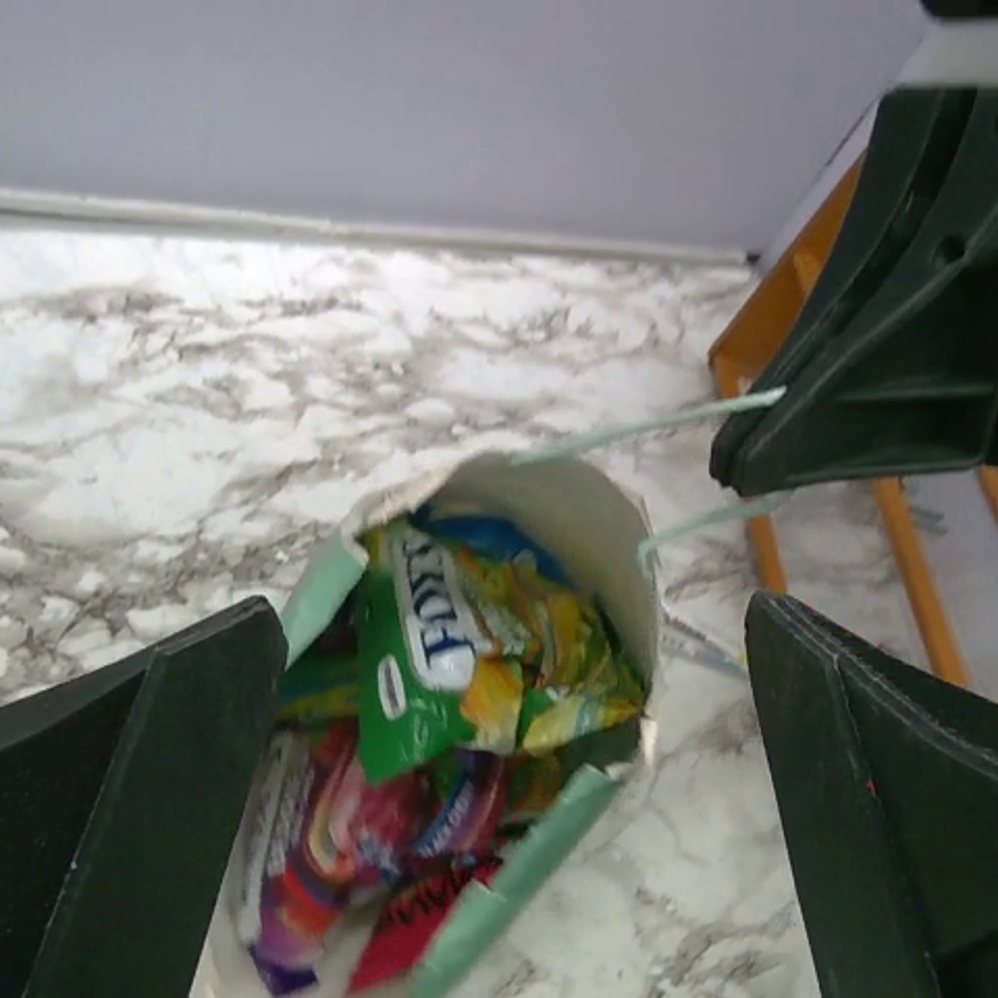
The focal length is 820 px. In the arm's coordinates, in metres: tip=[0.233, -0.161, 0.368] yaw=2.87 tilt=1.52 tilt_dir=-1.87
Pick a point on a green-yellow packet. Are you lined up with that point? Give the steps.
Green-yellow packet: at (462, 655)
Where the gripper would land if lowered vertically: (301, 884)
Gap right in the picture ~ 0.036 m
Gap up in the picture ~ 0.068 m
Picture right, in the arm's axes = (cos(yaw), sin(yaw)) = (cos(2.87), sin(2.87)) = (-0.963, 0.268)
Picture up, in the arm's axes = (-sin(yaw), cos(yaw)) = (-0.268, -0.963)
Move = gap right * picture right + gap up * picture up = 0.036 * (-0.963, 0.268) + 0.068 * (-0.268, -0.963) = (-0.053, -0.056) m
Target = tip + move = (0.233, -0.161) + (-0.053, -0.056) = (0.180, -0.217) m
Length of the move = sqrt((-0.053)**2 + (-0.056)**2) = 0.077 m
Lined up (within 0.02 m)? 0.077 >= 0.02, so no
